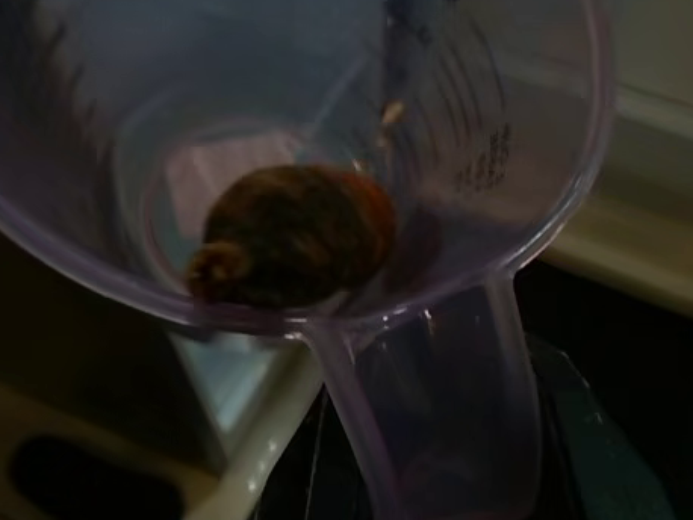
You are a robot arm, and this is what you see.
- How far is pixel column 336, row 413 from where the picture was taken?
- roughly 2.9 inches
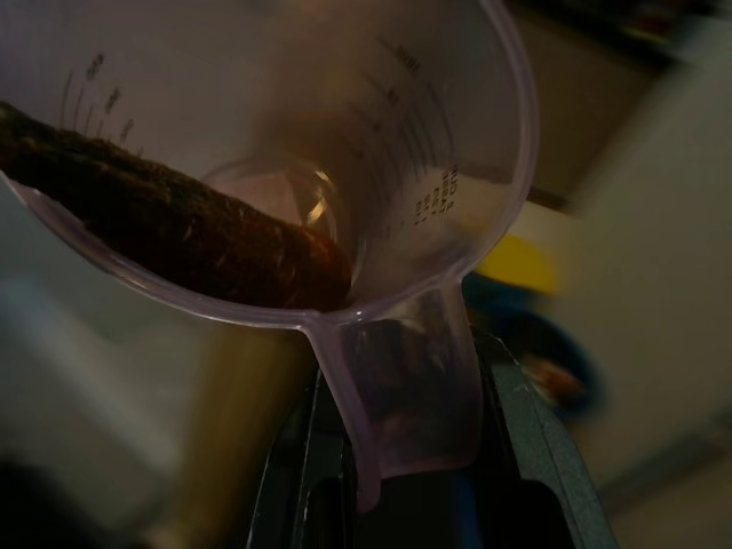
- How far is pixel column 434, row 430 from where the picture was taken?
- roughly 3.1 inches
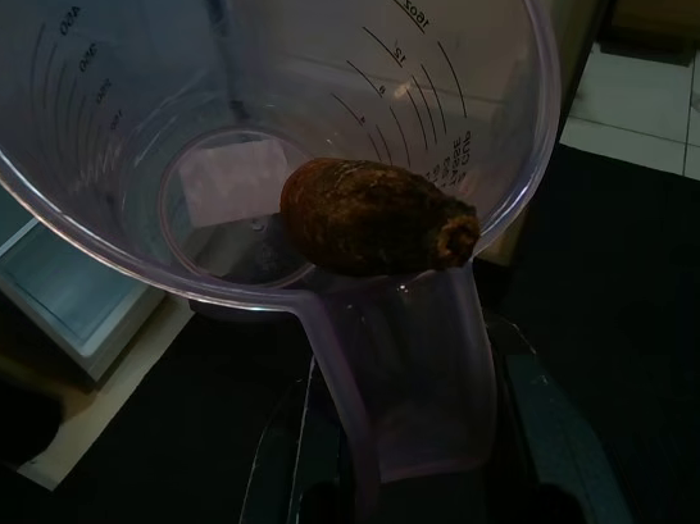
- How far is pixel column 342, row 85 from where the picture was taken?
- roughly 6.3 inches
